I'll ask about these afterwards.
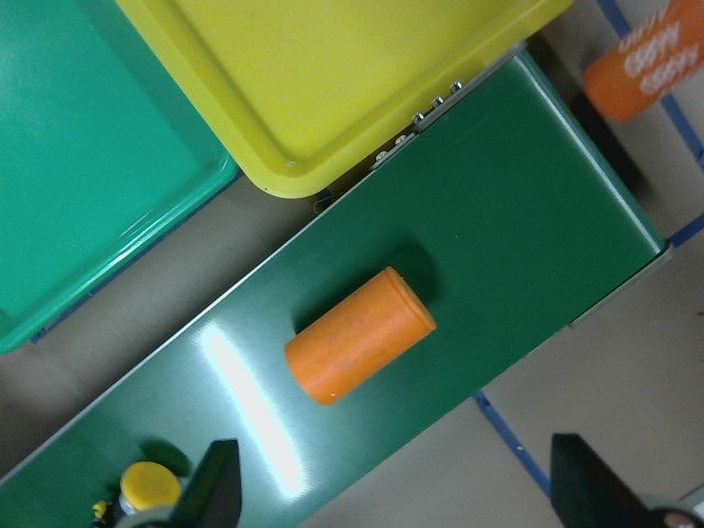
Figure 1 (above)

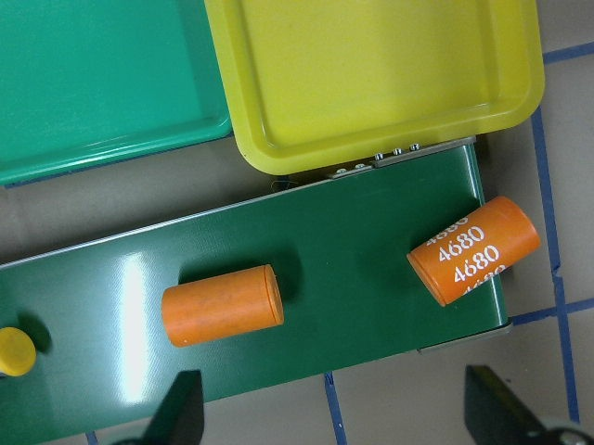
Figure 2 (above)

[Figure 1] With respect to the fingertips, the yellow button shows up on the left side of the frame.
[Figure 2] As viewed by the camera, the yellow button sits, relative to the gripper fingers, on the left.
